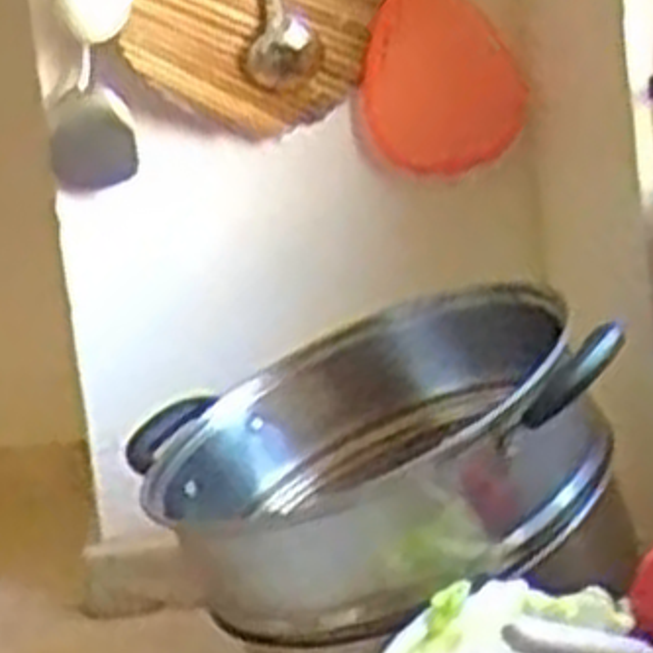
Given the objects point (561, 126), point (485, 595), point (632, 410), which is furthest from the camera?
point (561, 126)

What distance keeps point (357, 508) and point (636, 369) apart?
280 millimetres

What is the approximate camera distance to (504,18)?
131.7 cm

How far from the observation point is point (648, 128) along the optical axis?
1.059 m

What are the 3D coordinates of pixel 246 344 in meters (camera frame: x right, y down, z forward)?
(-0.071, 0.016, 1.360)

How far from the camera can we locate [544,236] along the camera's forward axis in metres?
1.375

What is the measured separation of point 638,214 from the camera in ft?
3.609

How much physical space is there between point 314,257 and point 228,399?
0.262m

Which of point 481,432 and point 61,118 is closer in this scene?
point 481,432

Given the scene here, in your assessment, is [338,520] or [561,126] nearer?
[338,520]

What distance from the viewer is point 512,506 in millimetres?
924

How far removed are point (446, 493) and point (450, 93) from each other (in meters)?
0.513

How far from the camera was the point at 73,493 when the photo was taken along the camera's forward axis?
1905 millimetres

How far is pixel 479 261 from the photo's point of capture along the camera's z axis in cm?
152.7

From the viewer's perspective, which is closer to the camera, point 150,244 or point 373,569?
point 373,569

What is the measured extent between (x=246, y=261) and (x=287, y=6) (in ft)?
0.731

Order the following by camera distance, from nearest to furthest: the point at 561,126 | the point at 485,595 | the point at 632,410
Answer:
the point at 485,595 < the point at 632,410 < the point at 561,126

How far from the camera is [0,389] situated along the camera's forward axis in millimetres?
1935

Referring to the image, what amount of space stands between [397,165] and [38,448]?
29.38 inches

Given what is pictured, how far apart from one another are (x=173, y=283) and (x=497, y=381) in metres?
0.389

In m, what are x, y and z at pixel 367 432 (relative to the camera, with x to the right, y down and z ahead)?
(0.029, 0.075, 1.089)

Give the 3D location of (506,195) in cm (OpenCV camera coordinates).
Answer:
(16.7, -12.2, 144.5)

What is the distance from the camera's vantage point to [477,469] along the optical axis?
919mm
